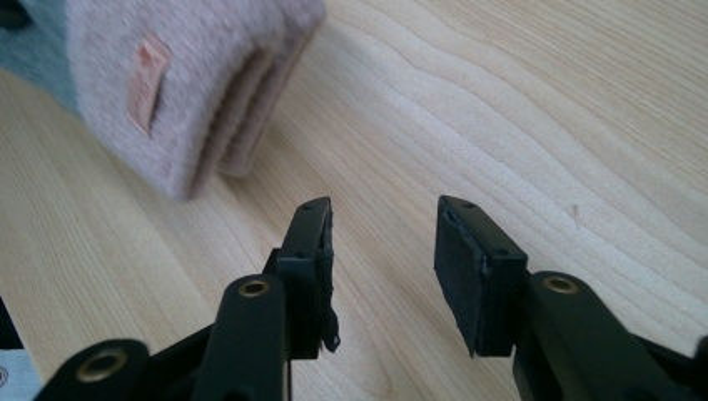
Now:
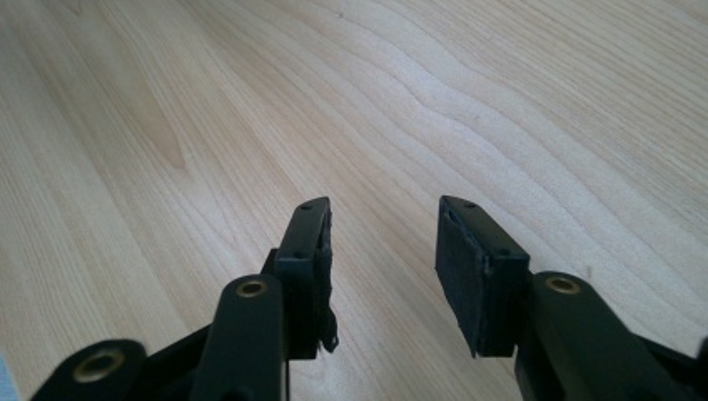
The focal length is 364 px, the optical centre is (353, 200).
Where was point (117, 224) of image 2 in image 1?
[123, 194]
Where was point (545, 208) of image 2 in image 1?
[533, 154]
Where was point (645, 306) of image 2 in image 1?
[629, 237]
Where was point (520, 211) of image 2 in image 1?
[509, 158]
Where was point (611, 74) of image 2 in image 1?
[590, 30]
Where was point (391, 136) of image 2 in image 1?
[385, 97]
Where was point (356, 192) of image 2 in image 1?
[354, 151]
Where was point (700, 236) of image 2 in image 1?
[677, 171]
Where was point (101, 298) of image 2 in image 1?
[109, 264]
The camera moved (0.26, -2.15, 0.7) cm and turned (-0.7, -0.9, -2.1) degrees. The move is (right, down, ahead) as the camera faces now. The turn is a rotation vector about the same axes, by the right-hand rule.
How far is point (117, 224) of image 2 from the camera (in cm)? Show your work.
Match in image 1: (123, 194)
Lens distortion: small
Corrected for the turn = (123, 194) rotated by (0.7, 0.9, 2.1) degrees = (131, 181)
Parallax in y = 181 - 224 = -43 px
Pixels from centre = 181 - 200 = -19 px
Depth = (focal length × move down - pixels from centre × move ahead) / parallax = (364 × (-2.15) - (-19) × 0.7) / (-43) = (-782.6 - (-13.3)) / (-43) = -769.3 / (-43) = 17.9 cm
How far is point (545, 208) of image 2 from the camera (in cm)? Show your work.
Match in image 1: (533, 154)
Lens distortion: small
Corrected for the turn = (533, 154) rotated by (0.7, 0.9, 2.1) degrees = (542, 156)
Parallax in y = 156 - 208 = -52 px
Pixels from centre = 156 - 200 = -44 px
Depth = (focal length × move down - pixels from centre × move ahead) / parallax = (364 × (-2.15) - (-44) × 0.7) / (-52) = (-782.6 - (-30.8)) / (-52) = -751.8 / (-52) = 14.5 cm
